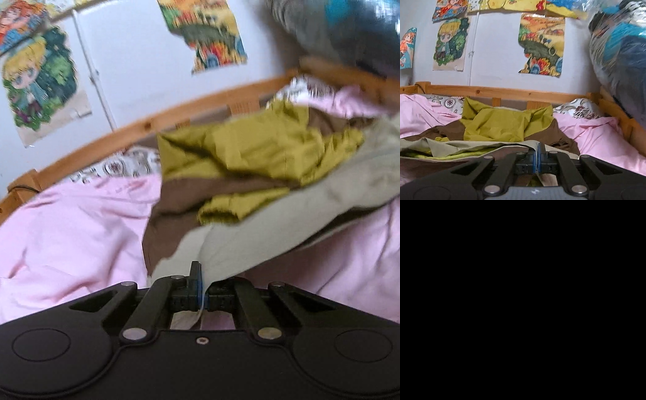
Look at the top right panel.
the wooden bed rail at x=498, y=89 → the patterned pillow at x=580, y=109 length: 425 mm
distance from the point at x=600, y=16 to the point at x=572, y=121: 500 mm
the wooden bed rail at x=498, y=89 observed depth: 776 mm
